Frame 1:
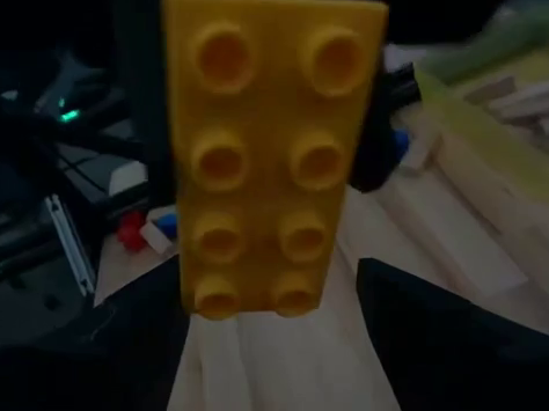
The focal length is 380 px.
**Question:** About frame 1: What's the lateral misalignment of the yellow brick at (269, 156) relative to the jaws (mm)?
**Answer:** 6 mm to the left

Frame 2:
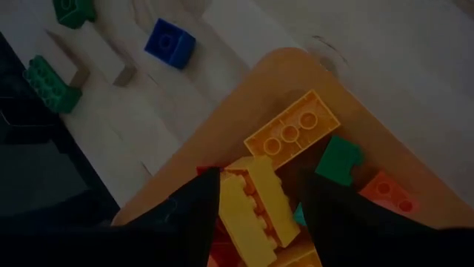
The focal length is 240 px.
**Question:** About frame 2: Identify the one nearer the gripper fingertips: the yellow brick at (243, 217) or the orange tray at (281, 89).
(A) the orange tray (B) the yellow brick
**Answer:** B

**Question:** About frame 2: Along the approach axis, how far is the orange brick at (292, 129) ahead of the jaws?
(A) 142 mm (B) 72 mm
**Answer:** B

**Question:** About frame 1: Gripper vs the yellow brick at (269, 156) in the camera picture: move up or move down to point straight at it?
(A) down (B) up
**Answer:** B

